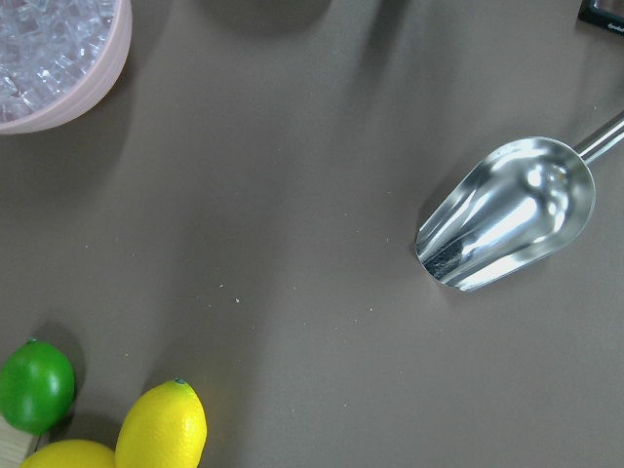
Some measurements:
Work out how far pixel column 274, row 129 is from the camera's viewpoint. 40.2 centimetres
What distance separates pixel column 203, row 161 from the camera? 40.0 centimetres
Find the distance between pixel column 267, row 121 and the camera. 40.2 centimetres
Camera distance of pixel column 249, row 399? 39.3 centimetres
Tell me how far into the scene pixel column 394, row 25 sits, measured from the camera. 40.8 centimetres
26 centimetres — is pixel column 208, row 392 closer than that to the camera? No
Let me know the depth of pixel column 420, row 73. 40.6 centimetres
